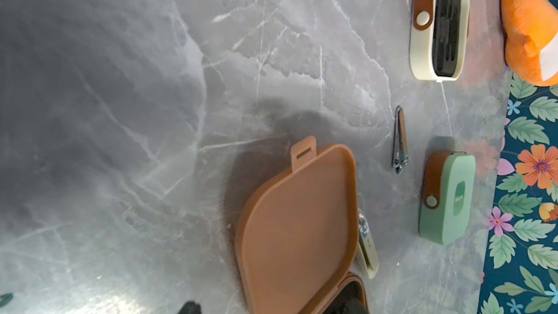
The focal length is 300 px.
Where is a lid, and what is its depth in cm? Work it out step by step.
Location: (297, 234)
Endpoints: (248, 308), (352, 155)
Apparent span = sqrt((352 - 248)^2 + (308 - 155)^2) = 185 px
Real span ≈ 11.8 cm
Distance from the camera = focal length * real span / apparent span = 300 * 11.8 / 185 = 19.1 cm
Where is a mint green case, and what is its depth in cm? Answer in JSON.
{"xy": [444, 214], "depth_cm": 35.7}
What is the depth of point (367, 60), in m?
0.253
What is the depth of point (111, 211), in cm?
13.2
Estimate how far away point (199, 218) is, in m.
0.161
